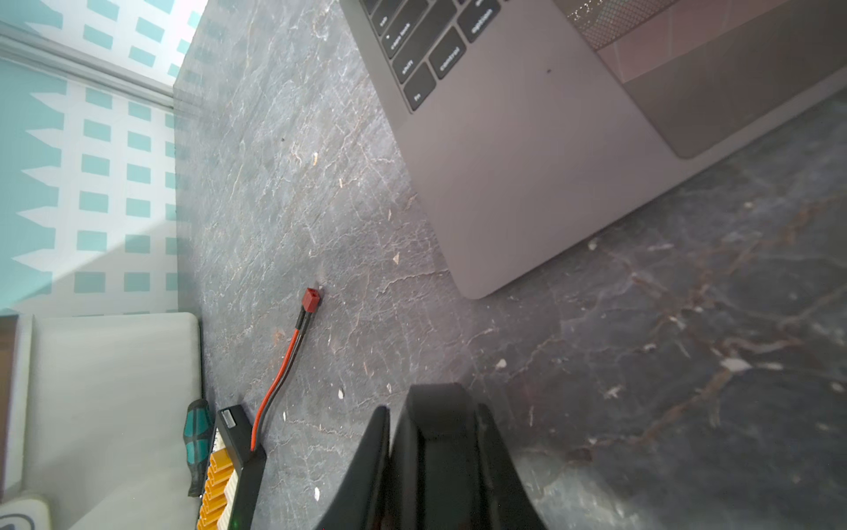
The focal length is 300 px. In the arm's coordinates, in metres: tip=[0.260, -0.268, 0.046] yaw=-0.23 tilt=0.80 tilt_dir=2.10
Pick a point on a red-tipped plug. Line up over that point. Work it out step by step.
Red-tipped plug: pixel (312, 297)
Going straight down, the gripper lands at: (483, 387)
Gap right in the image: about -0.123 m
Gap up in the image: about 0.034 m
Image right, in the arm's axes = (cos(yaw), sin(yaw)) = (cos(-0.23), sin(-0.23)) = (0.974, -0.228)
Image up, in the arm's axes = (-sin(yaw), cos(yaw)) = (0.228, 0.974)
Move = gap right * image right + gap up * image up = -0.123 * (0.974, -0.228) + 0.034 * (0.228, 0.974) = (-0.112, 0.061) m
Target = tip + move = (0.260, -0.268) + (-0.112, 0.061) = (0.148, -0.207) m
Distance to move = sqrt((-0.112)^2 + 0.061^2) = 0.128 m
Lined up before moving (within 0.02 m)? 0.128 >= 0.02, so no
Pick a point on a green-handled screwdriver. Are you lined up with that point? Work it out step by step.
Green-handled screwdriver: pixel (196, 431)
Going straight down, the gripper lands at: (483, 387)
Gap right in the image: about -0.318 m
Gap up in the image: about -0.098 m
Image right, in the arm's axes = (cos(yaw), sin(yaw)) = (cos(-0.23), sin(-0.23)) = (0.974, -0.228)
Image up, in the arm's axes = (-sin(yaw), cos(yaw)) = (0.228, 0.974)
Move = gap right * image right + gap up * image up = -0.318 * (0.974, -0.228) + (-0.098) * (0.228, 0.974) = (-0.332, -0.023) m
Target = tip + move = (0.260, -0.268) + (-0.332, -0.023) = (-0.072, -0.291) m
Distance to move = sqrt((-0.332)^2 + (-0.023)^2) = 0.333 m
Lined up (within 0.02 m)? 0.333 >= 0.02, so no
